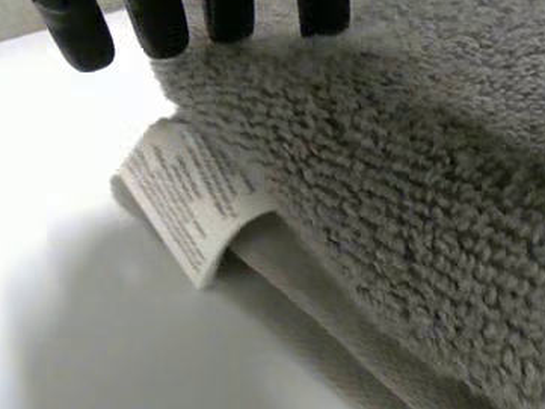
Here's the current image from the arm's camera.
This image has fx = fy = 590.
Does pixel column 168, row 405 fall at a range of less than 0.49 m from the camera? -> Yes
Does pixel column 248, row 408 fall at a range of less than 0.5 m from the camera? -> Yes
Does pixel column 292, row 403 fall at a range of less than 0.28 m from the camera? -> Yes
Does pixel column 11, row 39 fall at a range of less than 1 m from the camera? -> Yes
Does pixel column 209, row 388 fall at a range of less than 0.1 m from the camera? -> No
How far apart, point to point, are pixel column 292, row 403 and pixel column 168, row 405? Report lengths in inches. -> Straight line: 1.7 in.
